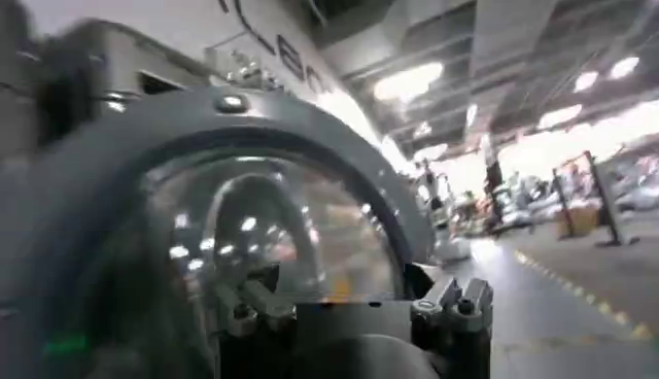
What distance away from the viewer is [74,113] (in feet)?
1.659

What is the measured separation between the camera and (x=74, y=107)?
506 millimetres

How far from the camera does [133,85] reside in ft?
1.794

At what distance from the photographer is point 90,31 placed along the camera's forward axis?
52.5 centimetres

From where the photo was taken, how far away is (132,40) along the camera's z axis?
56.5 cm

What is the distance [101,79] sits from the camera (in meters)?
0.514
